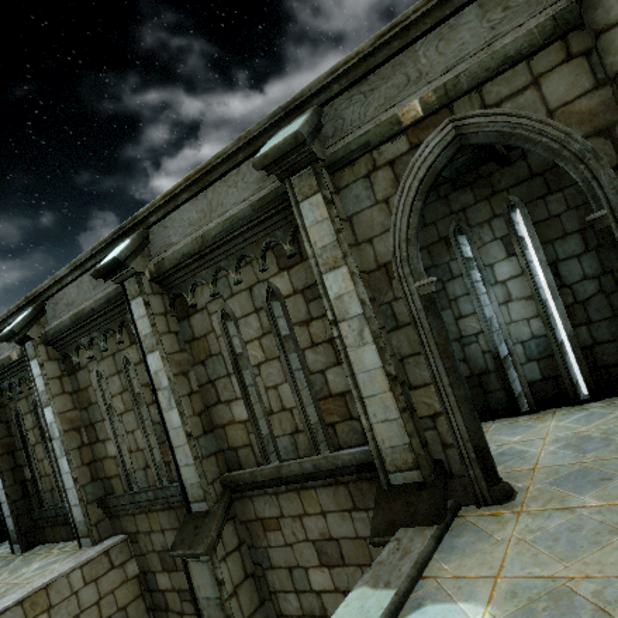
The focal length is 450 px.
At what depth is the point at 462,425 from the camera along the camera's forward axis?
477cm

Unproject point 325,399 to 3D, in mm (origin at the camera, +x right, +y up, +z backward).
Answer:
(249, -1230, -6131)

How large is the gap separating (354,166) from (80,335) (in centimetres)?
668

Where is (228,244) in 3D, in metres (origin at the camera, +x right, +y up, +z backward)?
(-1.13, 0.93, -6.63)

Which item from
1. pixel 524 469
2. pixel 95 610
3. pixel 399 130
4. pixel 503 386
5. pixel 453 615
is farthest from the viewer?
pixel 95 610

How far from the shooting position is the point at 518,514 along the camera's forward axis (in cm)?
429

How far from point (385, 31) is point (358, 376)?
386 centimetres

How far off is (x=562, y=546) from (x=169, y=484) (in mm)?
6601

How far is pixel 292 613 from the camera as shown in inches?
268

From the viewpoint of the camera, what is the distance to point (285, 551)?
678 centimetres

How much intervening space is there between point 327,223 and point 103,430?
673cm

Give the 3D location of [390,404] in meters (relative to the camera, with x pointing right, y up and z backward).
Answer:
(0.95, -1.10, -5.10)

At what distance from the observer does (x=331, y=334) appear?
234 inches

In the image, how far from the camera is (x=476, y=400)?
7.94 meters

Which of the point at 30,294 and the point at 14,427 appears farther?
the point at 14,427

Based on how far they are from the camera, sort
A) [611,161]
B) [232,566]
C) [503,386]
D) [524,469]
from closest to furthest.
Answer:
1. [611,161]
2. [524,469]
3. [232,566]
4. [503,386]

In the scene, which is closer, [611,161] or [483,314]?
[611,161]

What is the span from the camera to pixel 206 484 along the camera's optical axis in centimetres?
706

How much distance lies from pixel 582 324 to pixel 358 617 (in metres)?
5.62

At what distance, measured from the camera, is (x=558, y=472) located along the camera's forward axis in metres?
4.87

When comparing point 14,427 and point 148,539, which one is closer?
point 148,539

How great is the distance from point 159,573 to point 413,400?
6547 millimetres

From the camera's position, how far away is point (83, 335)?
30.0 ft
